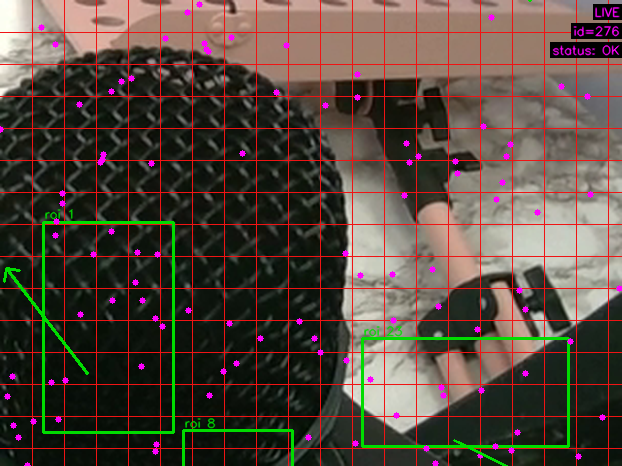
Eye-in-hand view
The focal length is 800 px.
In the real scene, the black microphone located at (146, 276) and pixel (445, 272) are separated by 38 centimeters, point to point.
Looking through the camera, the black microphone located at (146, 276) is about 8 centimeters away.
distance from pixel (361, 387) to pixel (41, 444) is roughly 34 centimeters
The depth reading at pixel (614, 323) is 14 centimeters.
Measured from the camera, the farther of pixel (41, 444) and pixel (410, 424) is pixel (410, 424).
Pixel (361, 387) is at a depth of 42 centimeters.
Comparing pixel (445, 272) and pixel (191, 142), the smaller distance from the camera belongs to pixel (191, 142).
